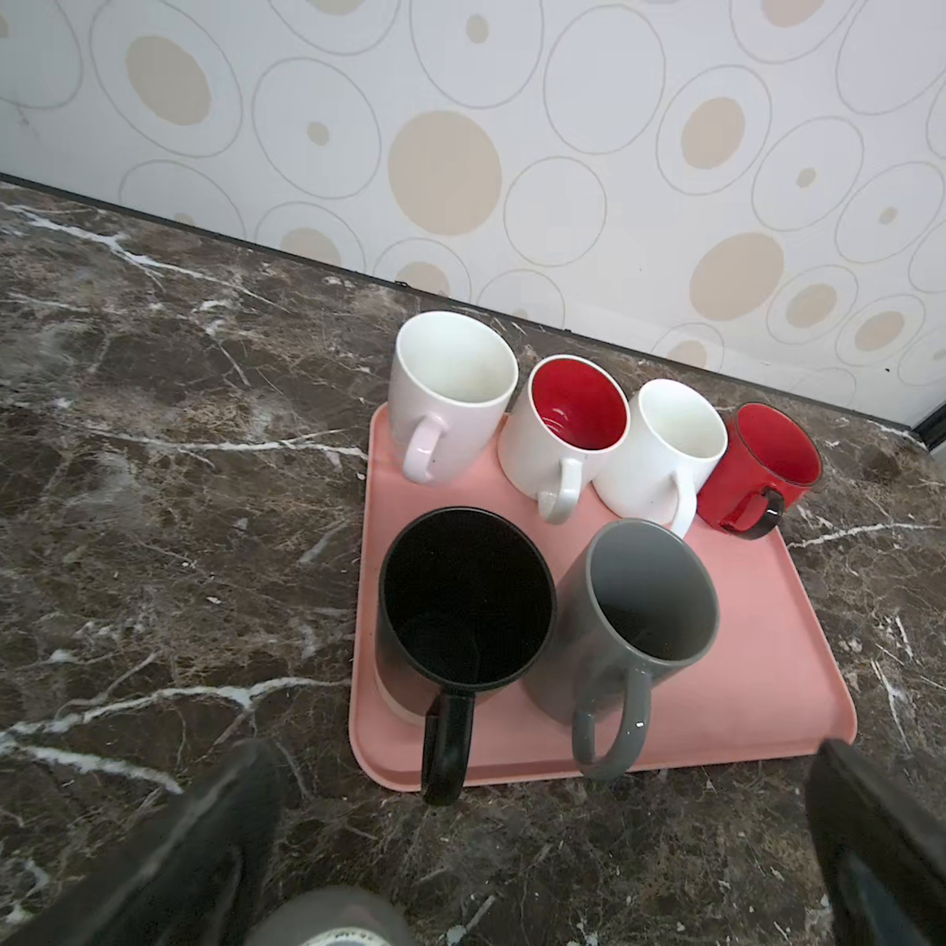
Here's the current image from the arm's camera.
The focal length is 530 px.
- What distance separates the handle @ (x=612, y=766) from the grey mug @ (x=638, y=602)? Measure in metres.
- 0.097 m
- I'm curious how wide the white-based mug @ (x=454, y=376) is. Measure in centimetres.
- 7.3 cm
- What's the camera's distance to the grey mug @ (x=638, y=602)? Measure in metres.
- 0.330 m
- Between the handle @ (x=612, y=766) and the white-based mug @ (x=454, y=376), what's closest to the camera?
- the handle
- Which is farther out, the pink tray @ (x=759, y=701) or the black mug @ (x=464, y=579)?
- the pink tray
